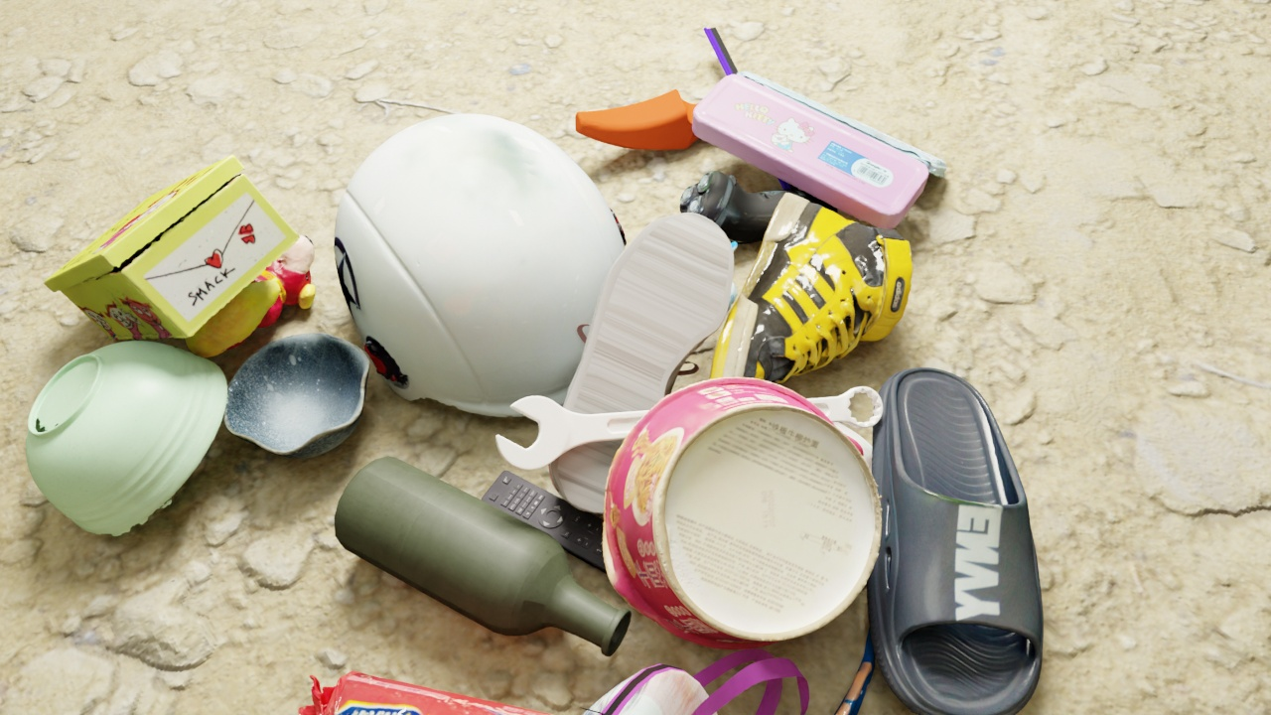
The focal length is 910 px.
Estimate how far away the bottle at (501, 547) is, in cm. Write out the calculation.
Opposite edges: (344, 489), (625, 635)
Real size across the line of sight: about 21.0 cm
Size in pixels = sqrt((625 - 344)^2 + (635 - 489)^2) = 317 px
Distance = focal length * real size / size in pixels = 910 * 21.0 / 317 = 60.3 cm
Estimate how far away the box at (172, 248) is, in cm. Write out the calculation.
Opposite edges: (98, 324), (259, 192)
Real size across the line of sight: about 16.5 cm
Size in pixels = sqrt((259 - 98)^2 + (324 - 192)^2) = 208 px
Distance = focal length * real size / size in pixels = 910 * 16.5 / 208 = 72.2 cm
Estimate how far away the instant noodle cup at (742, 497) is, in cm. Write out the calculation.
Opposite edges: (603, 515), (881, 515)
Real size across the line of sight: about 17.2 cm
Size in pixels = 881 - 603 = 278 px
Distance = focal length * real size / size in pixels = 910 * 17.2 / 278 = 56.3 cm
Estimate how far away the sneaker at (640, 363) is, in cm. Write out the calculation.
Opposite edges: (718, 225), (553, 484)
Real size across the line of sight: about 22.6 cm
Size in pixels = sqrt((718 - 553)^2 + (484 - 225)^2) = 307 px
Distance = focal length * real size / size in pixels = 910 * 22.6 / 307 = 67.0 cm
